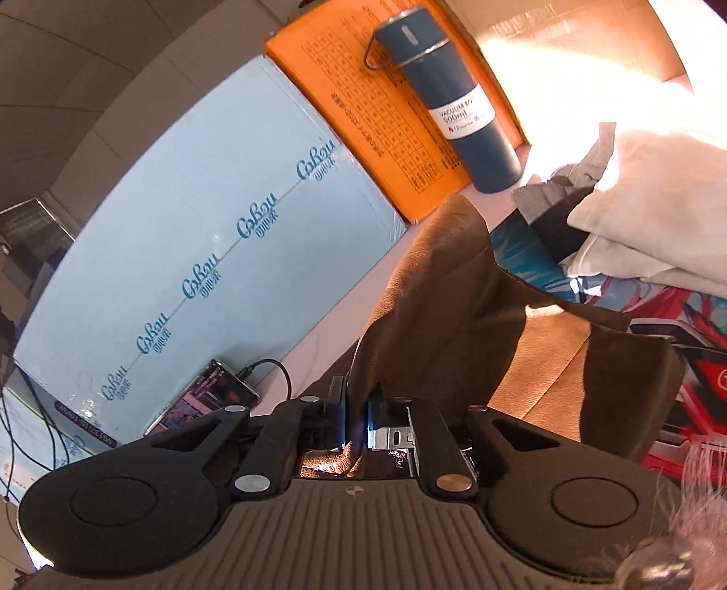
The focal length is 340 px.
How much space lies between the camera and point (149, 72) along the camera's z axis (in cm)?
262.3

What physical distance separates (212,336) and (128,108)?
4024 millimetres

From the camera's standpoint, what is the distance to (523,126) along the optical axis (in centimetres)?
35.4

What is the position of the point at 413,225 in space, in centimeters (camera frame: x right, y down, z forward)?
(6.2, -8.7, 41.8)

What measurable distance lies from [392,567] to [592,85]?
48.5 centimetres

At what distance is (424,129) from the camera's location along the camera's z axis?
14.15 inches

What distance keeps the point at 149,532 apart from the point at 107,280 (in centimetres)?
33.7

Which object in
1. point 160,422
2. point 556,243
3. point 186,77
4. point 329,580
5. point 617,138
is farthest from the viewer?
point 186,77

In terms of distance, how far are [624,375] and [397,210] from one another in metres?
0.319

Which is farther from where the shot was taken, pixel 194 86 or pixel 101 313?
pixel 194 86

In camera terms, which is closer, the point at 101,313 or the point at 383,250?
the point at 101,313

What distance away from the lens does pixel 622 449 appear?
11.0cm

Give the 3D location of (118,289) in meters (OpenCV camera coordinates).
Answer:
(-0.252, -0.007, 0.287)

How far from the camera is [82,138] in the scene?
2.619 meters

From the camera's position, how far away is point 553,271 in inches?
9.17

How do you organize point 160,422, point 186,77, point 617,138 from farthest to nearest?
point 186,77 > point 160,422 > point 617,138

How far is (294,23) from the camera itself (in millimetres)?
273

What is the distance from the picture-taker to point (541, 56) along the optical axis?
0.933 feet

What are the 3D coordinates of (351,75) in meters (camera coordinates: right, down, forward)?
(-0.012, -0.236, 0.314)

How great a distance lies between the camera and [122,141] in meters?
2.858

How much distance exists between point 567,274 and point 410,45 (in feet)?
0.798

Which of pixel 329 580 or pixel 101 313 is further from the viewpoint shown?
pixel 101 313

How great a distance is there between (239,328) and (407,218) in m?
0.235
